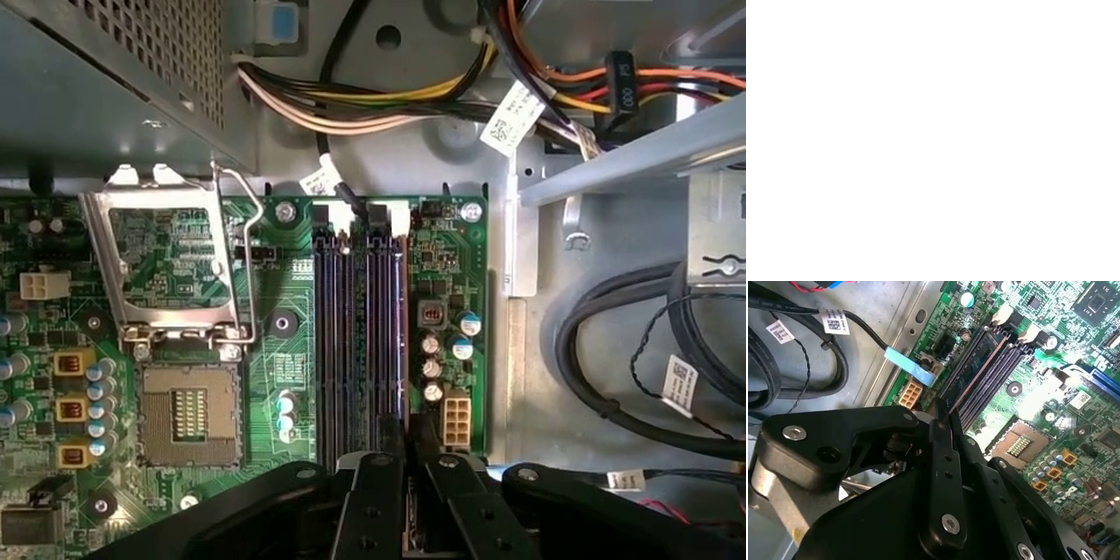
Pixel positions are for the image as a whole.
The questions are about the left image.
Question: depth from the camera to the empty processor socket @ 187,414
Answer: ~18.2 centimetres

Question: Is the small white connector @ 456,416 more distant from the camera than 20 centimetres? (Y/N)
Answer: N

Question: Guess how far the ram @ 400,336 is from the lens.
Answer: ~16.8 centimetres

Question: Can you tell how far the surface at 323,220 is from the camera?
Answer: ~16.4 centimetres

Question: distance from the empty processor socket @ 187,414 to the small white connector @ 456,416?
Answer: ~10.6 centimetres

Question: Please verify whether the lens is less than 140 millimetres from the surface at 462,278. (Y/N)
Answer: N

